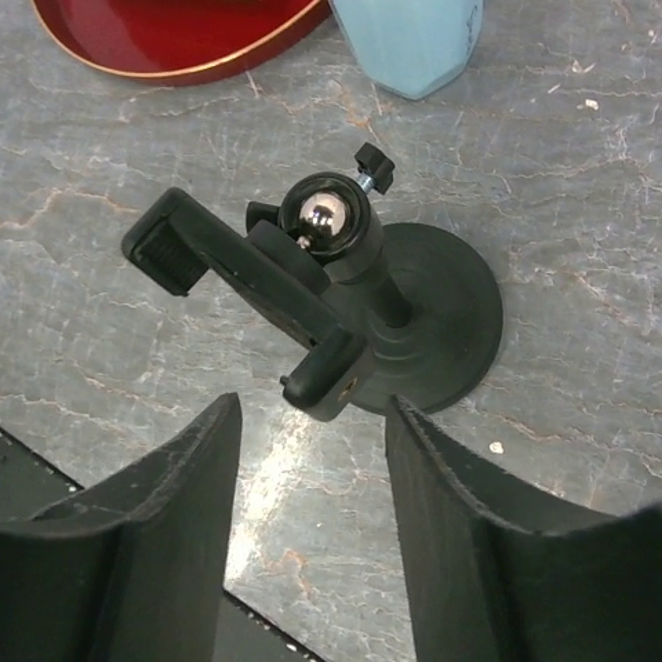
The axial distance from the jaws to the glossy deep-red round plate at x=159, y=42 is 0.34 m.
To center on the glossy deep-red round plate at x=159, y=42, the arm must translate left.
